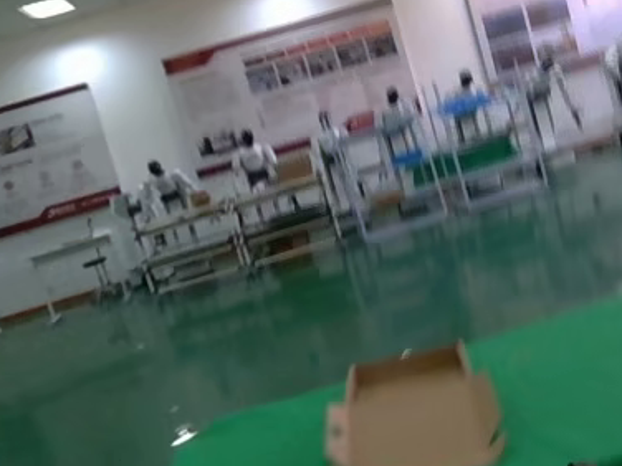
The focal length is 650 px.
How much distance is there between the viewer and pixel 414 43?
8232 millimetres

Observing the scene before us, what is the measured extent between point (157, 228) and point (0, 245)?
8.359ft

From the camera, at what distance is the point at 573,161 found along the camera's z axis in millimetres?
7884

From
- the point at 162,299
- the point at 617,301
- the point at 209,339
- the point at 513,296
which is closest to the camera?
the point at 617,301

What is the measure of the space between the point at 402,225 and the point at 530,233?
2.041m

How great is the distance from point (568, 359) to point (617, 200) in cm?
504.3

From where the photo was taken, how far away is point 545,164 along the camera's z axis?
753.3 centimetres

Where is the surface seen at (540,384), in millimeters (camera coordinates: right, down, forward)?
(421, 277, 1195)

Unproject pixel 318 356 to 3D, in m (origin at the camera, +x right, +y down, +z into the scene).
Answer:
(0.049, 0.804, 4.281)

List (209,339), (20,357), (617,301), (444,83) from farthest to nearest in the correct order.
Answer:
(444,83) > (20,357) > (209,339) > (617,301)

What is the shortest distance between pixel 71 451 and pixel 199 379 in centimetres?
94.8

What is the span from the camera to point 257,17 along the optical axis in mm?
8200

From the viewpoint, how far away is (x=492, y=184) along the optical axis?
745.2 centimetres

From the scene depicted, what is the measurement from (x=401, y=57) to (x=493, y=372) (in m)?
7.440

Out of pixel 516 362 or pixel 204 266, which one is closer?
pixel 516 362

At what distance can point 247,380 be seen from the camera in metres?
4.204

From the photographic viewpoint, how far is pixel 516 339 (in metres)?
1.417

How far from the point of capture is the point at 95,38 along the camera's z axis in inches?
320.89

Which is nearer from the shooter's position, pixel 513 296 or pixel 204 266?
pixel 513 296

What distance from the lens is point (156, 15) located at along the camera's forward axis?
817.0 centimetres

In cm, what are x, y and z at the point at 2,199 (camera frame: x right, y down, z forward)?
(-387.8, -42.9, 813.6)

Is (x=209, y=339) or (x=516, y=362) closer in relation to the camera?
(x=516, y=362)

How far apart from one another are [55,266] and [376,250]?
403.1cm
